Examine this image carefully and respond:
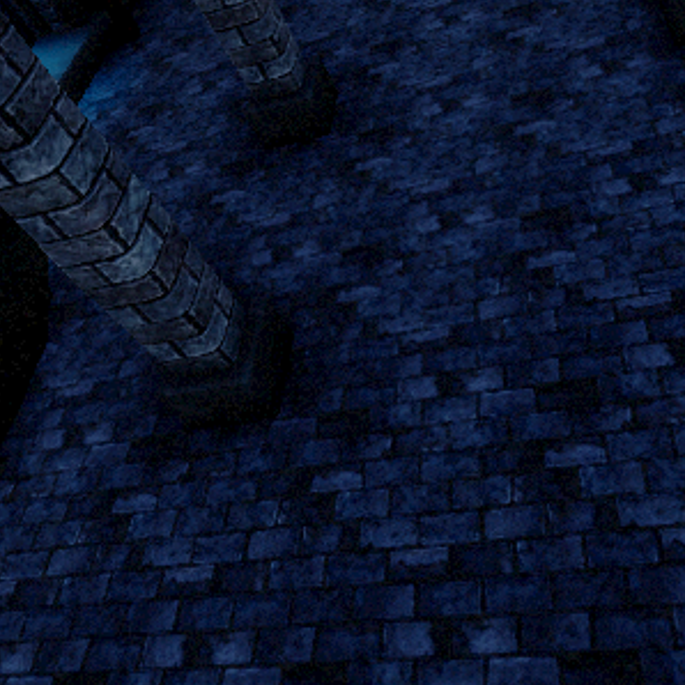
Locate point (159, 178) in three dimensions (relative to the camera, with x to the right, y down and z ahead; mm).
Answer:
(-1904, -1767, 7764)

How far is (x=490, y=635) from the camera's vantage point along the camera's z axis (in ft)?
13.3

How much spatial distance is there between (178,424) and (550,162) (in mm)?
3513

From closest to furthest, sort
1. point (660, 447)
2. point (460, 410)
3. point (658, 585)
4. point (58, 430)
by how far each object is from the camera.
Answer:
point (658, 585) → point (660, 447) → point (460, 410) → point (58, 430)

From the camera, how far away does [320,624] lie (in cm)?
447

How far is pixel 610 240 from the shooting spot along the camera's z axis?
16.6 ft

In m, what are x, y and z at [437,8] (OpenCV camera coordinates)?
(1.07, -3.74, 7.66)

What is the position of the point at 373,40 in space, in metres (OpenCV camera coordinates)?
(0.35, -3.38, 7.77)

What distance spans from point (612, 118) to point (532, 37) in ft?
5.17

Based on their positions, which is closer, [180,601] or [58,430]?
[180,601]

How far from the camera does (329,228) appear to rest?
6.28m

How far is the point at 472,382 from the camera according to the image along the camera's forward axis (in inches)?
193

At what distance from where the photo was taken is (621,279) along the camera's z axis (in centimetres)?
485

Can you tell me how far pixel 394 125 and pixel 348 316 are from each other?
2203 mm

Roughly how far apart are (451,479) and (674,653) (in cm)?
146

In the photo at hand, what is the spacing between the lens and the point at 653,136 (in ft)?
17.8

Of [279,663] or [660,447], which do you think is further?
[279,663]

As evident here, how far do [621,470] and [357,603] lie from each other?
5.43 feet

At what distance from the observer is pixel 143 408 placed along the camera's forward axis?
19.5 feet

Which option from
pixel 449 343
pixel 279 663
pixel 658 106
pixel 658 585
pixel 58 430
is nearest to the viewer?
pixel 658 585

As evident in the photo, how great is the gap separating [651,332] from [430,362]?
57.6 inches

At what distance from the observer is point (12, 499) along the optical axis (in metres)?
5.95

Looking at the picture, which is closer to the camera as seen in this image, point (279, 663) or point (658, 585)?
point (658, 585)
